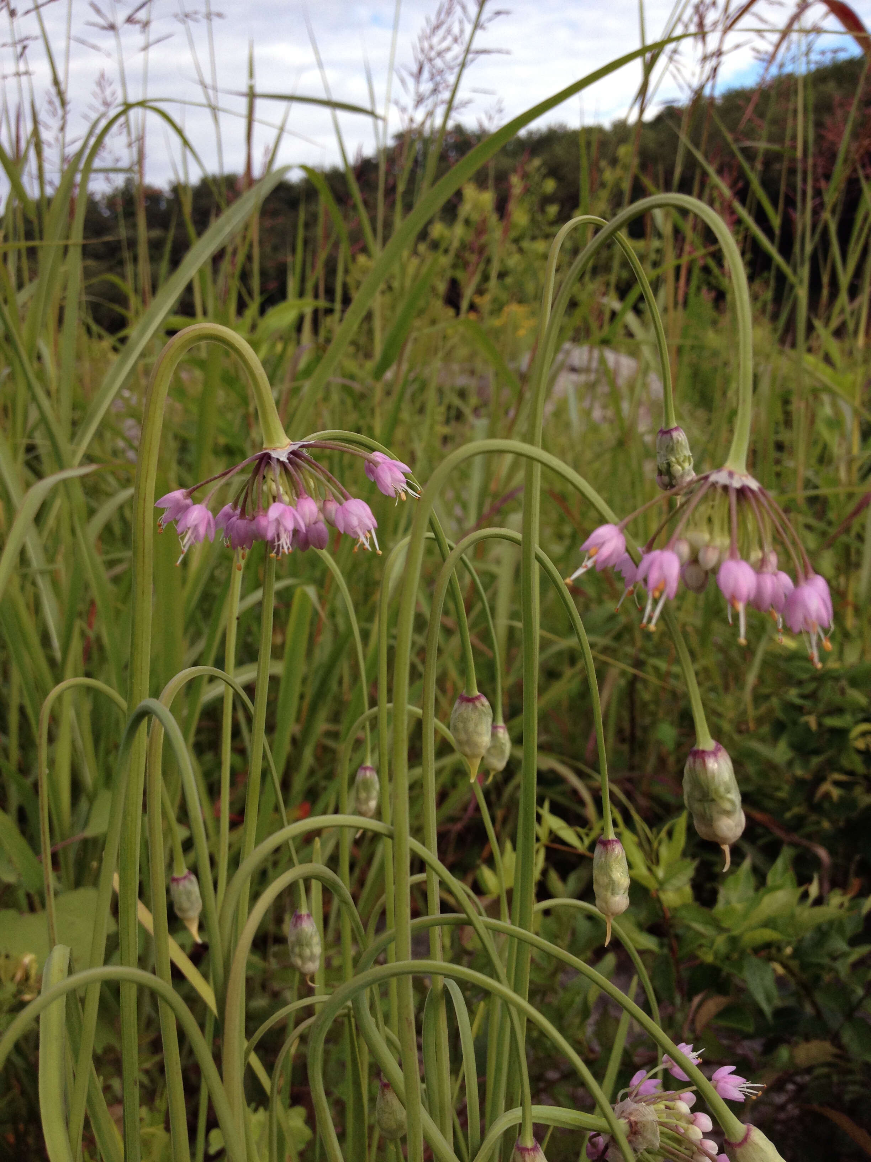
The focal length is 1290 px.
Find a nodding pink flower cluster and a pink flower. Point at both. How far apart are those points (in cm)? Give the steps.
Nodding pink flower cluster: pixel (725, 552), depth ≈ 20.6 cm
Pink flower: pixel (811, 612), depth ≈ 20.8 cm
Offset across the image ≈ 1.7 cm
Depth offset = 20.8 − 20.6 = 0.2 cm
Distance = √(offset across the image² + depth offset²) = √(1.7² + 0.2²) = 1.7 cm
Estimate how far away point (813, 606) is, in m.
0.208
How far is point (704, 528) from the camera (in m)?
0.207
